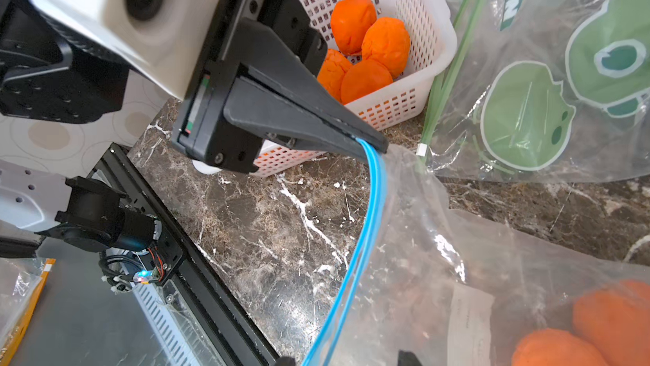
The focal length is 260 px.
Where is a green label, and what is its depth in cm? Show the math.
Position in the image: (528, 116)
Endpoints: (483, 105), (571, 125)
Span in pixels = sqrt((571 - 483)^2 + (125 - 105)^2) = 90 px
Physical span ≈ 9.4 cm
Depth = focal length * physical span / span in pixels = 260 * 9.4 / 90 = 27.2 cm
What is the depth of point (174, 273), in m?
0.446
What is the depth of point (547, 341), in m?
0.224
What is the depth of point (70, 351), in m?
0.475
